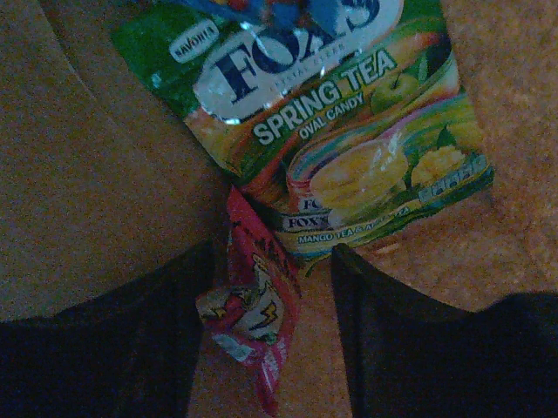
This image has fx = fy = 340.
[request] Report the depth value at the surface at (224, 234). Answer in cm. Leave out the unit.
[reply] 18.2
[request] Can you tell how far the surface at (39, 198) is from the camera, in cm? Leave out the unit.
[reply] 11.6
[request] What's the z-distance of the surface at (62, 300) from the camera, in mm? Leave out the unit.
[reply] 117
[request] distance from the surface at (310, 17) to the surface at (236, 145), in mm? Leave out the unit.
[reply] 61
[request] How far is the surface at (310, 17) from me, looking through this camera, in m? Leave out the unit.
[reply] 0.133
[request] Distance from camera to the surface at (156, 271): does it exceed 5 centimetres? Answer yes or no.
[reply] yes
